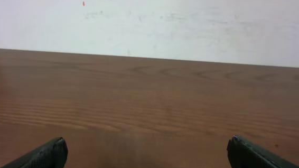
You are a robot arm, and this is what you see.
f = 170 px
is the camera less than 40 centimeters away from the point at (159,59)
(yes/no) No
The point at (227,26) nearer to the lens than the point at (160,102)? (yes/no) No
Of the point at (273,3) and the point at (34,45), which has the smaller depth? point at (273,3)
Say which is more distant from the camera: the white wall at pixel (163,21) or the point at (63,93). white wall at pixel (163,21)
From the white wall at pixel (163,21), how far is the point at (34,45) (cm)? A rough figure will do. 46
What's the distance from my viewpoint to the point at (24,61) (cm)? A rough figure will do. 53
